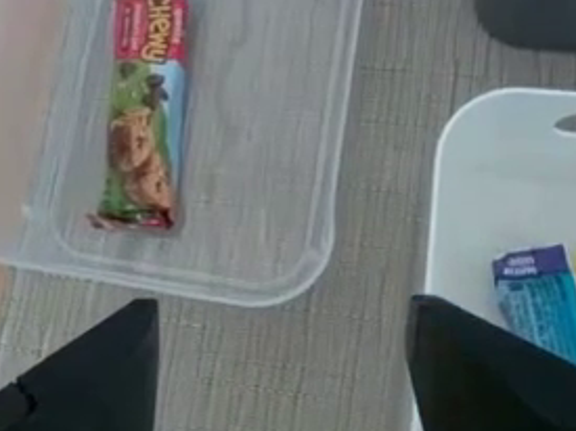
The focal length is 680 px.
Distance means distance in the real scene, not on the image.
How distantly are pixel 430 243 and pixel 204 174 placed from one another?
126 mm

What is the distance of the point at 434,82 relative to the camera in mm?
308

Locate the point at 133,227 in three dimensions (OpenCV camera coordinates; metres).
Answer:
(-0.067, 0.005, 0.285)

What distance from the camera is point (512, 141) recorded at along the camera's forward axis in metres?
0.257

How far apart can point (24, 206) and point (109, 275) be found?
5.4 cm

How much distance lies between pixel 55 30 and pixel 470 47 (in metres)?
0.195

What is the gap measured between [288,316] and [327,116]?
0.091 m

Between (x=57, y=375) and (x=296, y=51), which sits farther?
(x=296, y=51)

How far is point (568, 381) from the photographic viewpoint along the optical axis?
0.078m

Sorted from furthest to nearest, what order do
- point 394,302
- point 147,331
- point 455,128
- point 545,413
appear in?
point 394,302 → point 455,128 → point 147,331 → point 545,413

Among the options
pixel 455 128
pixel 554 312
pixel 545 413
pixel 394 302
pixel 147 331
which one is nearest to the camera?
pixel 545 413

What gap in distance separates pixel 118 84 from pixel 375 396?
6.75 inches

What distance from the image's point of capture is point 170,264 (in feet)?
0.976

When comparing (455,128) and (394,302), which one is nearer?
(455,128)

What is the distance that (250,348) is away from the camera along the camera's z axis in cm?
29.0

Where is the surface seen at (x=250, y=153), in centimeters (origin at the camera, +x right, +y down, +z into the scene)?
(-1.8, -2.8, 30.5)

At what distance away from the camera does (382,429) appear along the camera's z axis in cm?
28.2

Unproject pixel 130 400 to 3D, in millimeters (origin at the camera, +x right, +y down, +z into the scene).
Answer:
(-20, 24, 84)

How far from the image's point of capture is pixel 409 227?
0.297 m

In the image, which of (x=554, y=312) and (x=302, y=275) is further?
(x=302, y=275)

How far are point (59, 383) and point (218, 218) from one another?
22.9 cm

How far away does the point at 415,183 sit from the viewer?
0.301 m

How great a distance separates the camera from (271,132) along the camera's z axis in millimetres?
307
